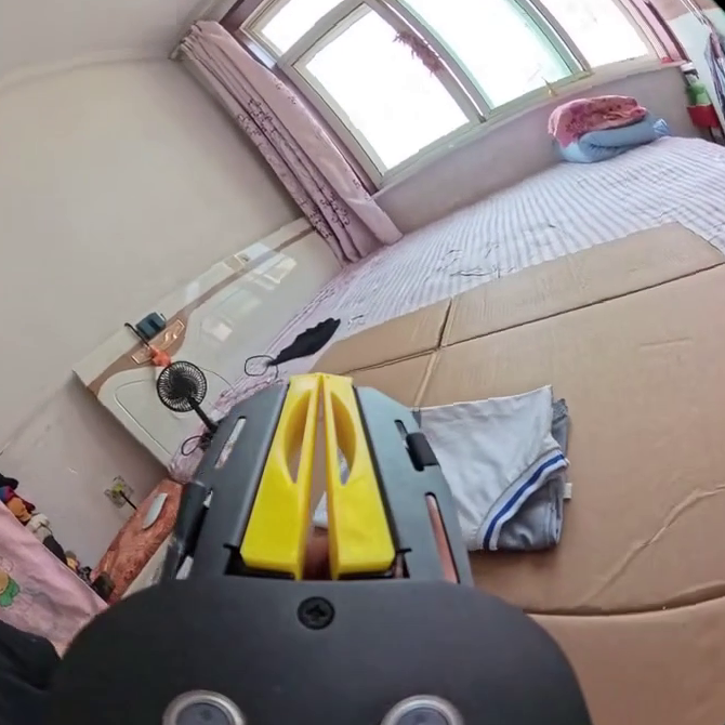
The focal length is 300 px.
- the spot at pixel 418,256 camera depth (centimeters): 178.8
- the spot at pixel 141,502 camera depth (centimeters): 118.0
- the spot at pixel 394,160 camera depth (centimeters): 259.8
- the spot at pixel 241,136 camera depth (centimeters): 239.9
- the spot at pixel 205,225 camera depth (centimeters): 190.4
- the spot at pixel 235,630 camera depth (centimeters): 3.6
